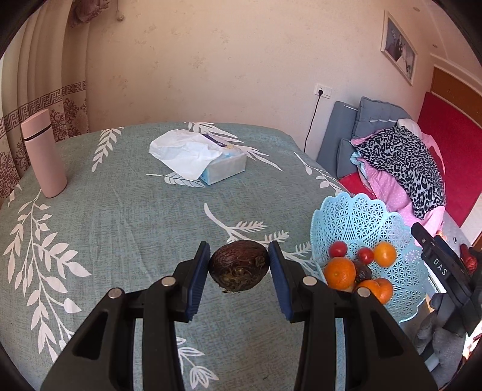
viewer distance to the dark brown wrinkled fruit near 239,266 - 10.1 cm
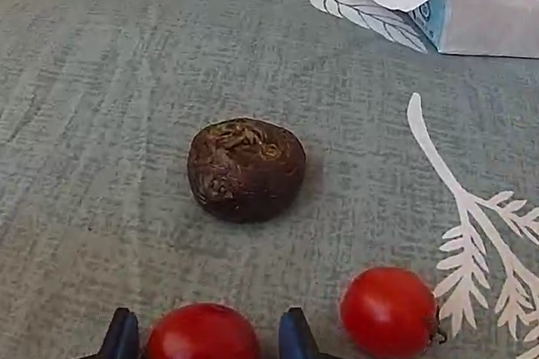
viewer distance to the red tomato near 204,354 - 10.8 cm
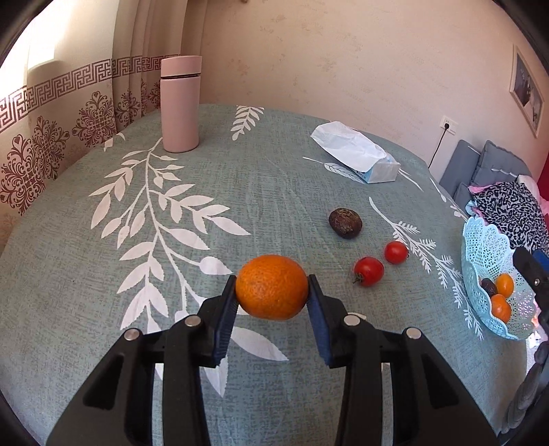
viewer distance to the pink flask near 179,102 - 25.6 cm
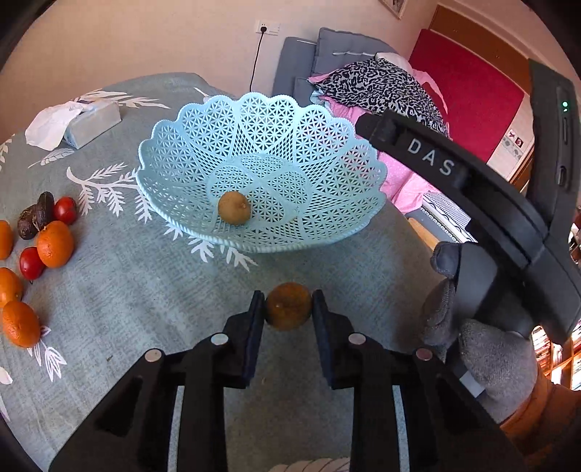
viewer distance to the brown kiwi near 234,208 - 17.0 cm
